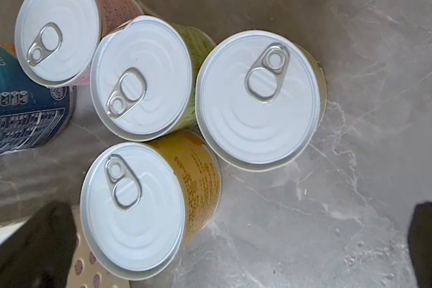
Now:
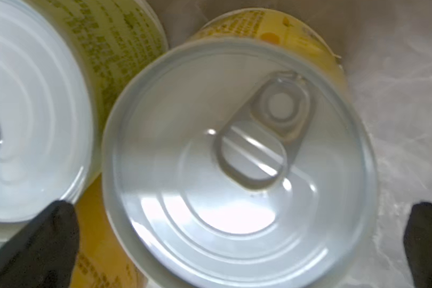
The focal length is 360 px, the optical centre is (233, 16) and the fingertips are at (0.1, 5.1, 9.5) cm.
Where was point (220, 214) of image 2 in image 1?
[248, 116]
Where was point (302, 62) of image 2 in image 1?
[284, 40]
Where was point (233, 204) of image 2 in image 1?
[255, 110]
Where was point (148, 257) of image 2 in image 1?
[214, 143]
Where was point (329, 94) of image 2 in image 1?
[295, 53]
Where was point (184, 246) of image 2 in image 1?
[232, 136]
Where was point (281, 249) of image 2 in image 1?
[277, 133]
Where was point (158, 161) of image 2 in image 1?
[220, 91]
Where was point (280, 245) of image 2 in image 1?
[276, 131]
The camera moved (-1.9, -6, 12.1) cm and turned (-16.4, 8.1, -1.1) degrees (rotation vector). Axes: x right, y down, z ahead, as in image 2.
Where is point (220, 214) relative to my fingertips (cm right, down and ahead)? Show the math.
Match in image 1: (248, 116)
Lens distortion: small
Without the rotation = (248, 116) rotated by (16.4, -8.1, 1.1) degrees = (196, 10)
Disparity in y = 10 - 214 = -204 px
Pixels from centre = 10 - 16 = -6 px
Depth = (focal length * move down - pixels from centre * move ahead) / disparity = (360 * (-6) - (-6) * 12.1) / (-204) = (-2160 - (-72.6)) / (-204) = -2087.4 / (-204) = 10.2 cm
Right of the camera ~ -0.4 cm
Down from the camera ~ 5.2 cm
From the fingertips = (right, down, depth) - fingertips = (-0.4, 5.2, 10.2) - (0.1, 5.1, 9.5) = (-0.5, 0.1, 0.7) cm
Between the fingers? maybe
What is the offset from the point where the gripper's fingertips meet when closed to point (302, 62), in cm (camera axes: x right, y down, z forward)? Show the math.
Match in image 1: (284, 40)
Lens distortion: small
Without the rotation = (284, 40) rotated by (16.4, -8.1, 1.1) degrees = (234, -64)
Disparity in y = -64 - 62 = -126 px
Pixels from centre = -64 - 16 = -80 px
Depth = (focal length * move down - pixels from centre * move ahead) / disparity = (360 * (-6) - (-80) * 12.1) / (-126) = (-2160 - (-968)) / (-126) = -1192 / (-126) = 9.5 cm
Right of the camera = (x - centre x) * depth / focal length = (302 - 233) * 9.5 / 360 = 1.8 cm
Down from the camera = (y - centre y) * depth / focal length = (62 - 16) * 9.5 / 360 = 1.2 cm
From the fingertips = (right, down, depth) - fingertips = (1.8, 1.2, 9.5) - (0.1, 5.1, 9.5) = (1.7, -3.9, 0.0) cm
Between the fingers? no
